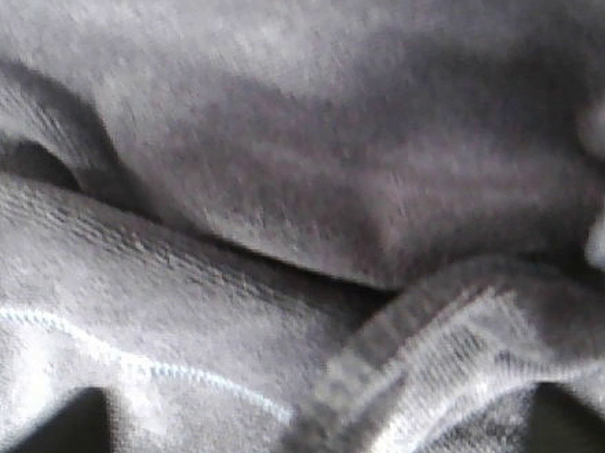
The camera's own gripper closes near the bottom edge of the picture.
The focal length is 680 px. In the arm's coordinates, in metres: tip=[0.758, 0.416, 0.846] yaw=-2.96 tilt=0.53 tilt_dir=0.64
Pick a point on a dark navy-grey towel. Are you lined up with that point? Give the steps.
Dark navy-grey towel: pixel (334, 161)
Going straight down, the gripper lands at: (400, 307)
Gap right in the picture ≈ -0.020 m
Gap up in the picture ≈ 0.029 m
Picture right, in the arm's axes = (cos(yaw), sin(yaw)) = (cos(-2.96), sin(-2.96)) = (-0.984, -0.181)
Picture up, in the arm's axes = (-sin(yaw), cos(yaw)) = (0.181, -0.984)
Move = gap right · picture right + gap up · picture up = -0.020 · (-0.984, -0.181) + 0.029 · (0.181, -0.984) = (0.025, -0.025) m
New position = tip + move = (0.758, 0.416) + (0.025, -0.025) = (0.783, 0.391) m
Length of the move = √(0.025² + (-0.025)²) = 0.035 m
Lined up (within 0.02 m)? 0.035 ≥ 0.02, so no
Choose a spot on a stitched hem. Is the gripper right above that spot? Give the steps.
Stitched hem: pixel (389, 383)
Going straight down, the gripper lands at: (400, 307)
Gap right in the picture ≈ 0.012 m
Gap up in the picture ≈ 0.016 m, after correcting for the viewing angle (in raw pixels, the point is below the landing spot)
Picture right, in the arm's axes = (cos(yaw), sin(yaw)) = (cos(-2.96), sin(-2.96)) = (-0.984, -0.181)
Picture up, in the arm's axes = (-sin(yaw), cos(yaw)) = (0.181, -0.984)
Move = gap right · picture right + gap up · picture up = 0.012 · (-0.984, -0.181) + 0.016 · (0.181, -0.984) = (-0.009, -0.018) m
New position = tip + move = (0.758, 0.416) + (-0.009, -0.018) = (0.749, 0.398) m
Length of the move = √((-0.009)² + (-0.018)²) = 0.02012 m
Lined up (within 0.02 m)? 0.02012 ≥ 0.02, so no
